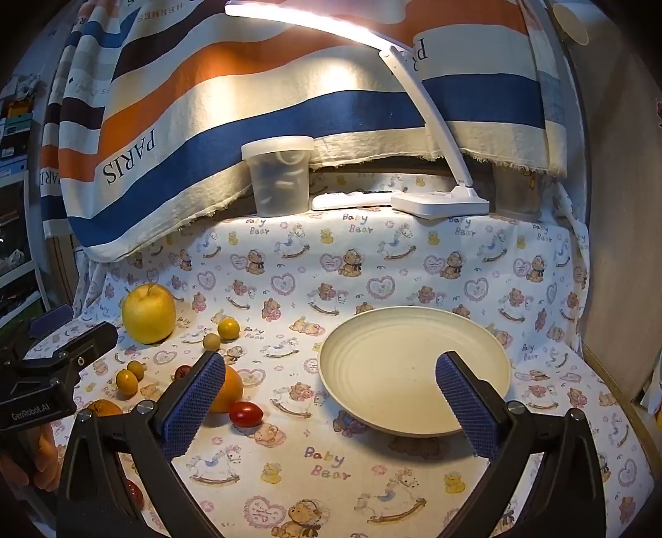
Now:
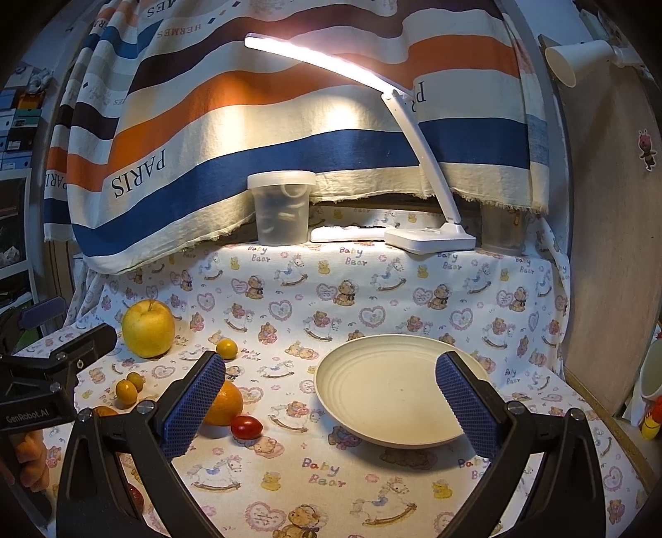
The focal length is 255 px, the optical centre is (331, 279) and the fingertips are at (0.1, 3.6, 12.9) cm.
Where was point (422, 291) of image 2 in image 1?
[433, 260]
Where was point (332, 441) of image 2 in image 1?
[337, 427]
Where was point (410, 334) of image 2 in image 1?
[422, 305]
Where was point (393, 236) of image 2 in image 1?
[400, 200]
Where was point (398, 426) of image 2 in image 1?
[407, 412]
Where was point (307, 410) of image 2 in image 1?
[311, 392]
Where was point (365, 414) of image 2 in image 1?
[372, 398]
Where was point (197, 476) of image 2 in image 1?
[195, 469]
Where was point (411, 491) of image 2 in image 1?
[421, 484]
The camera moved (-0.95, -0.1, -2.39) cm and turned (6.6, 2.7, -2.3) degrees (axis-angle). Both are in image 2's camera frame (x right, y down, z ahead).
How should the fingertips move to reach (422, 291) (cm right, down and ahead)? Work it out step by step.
Same point in image 1: (433, 260)
Lens distortion: small
Without the rotation = (433, 260) rotated by (-6.6, -2.7, 2.3) degrees = (419, 293)
Shift in x = 419 − 422 = -3 px, too small to triangulate
Depth by eye ≈ 32.8 cm
Right of the camera ≈ 12.3 cm
Down from the camera ≈ 1.7 cm
Offset = (right, down, depth) − fingertips = (12.3, 1.7, 32.8) − (0.1, 3.6, 12.9) = (12.2, -1.9, 19.9) cm
Is that point where the fingertips would close? no
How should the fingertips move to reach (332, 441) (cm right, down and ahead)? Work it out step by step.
Same point in image 1: (337, 427)
Lens distortion: too large to triangulate
Depth by eye ≈ 19.3 cm
Right of the camera ≈ 0.1 cm
Down from the camera ≈ 14.4 cm
Offset = (right, down, depth) − fingertips = (0.1, 14.4, 19.3) − (0.1, 3.6, 12.9) = (0.0, 10.8, 6.4) cm
Is that point where the fingertips would close? no
